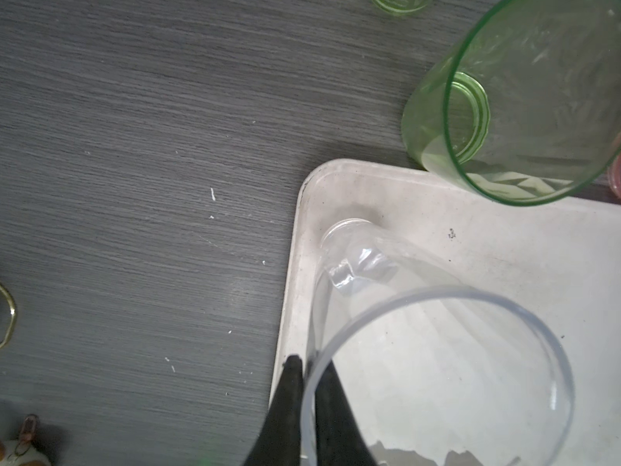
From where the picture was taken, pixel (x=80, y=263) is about 0.221 m away.
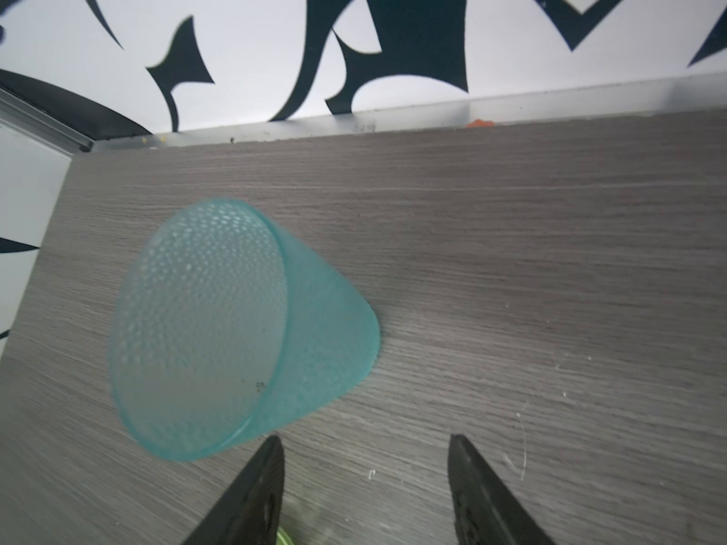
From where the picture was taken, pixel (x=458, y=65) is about 0.198 m away.
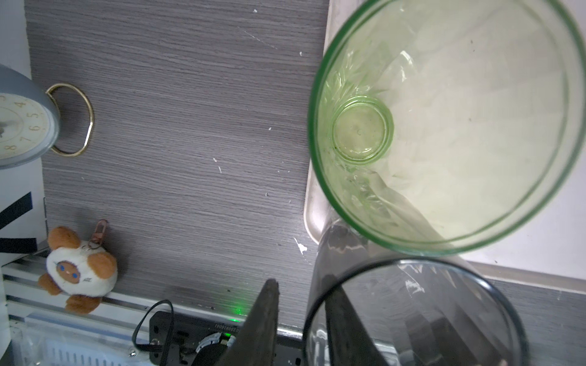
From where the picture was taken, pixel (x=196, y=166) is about 0.223 m away.
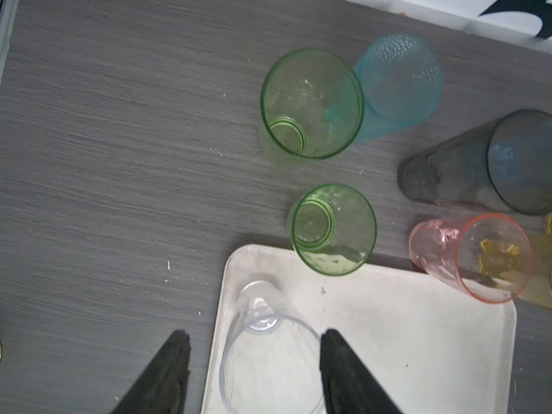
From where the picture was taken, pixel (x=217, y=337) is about 0.324 m away.
